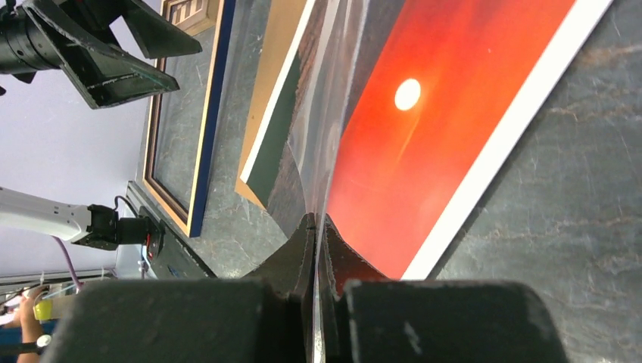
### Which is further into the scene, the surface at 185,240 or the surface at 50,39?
the surface at 185,240

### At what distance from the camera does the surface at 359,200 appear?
304 millimeters

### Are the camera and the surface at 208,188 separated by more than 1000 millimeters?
nope

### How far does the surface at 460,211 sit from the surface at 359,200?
96 millimeters

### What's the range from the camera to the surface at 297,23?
403 millimeters

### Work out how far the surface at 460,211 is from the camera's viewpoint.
232 millimeters

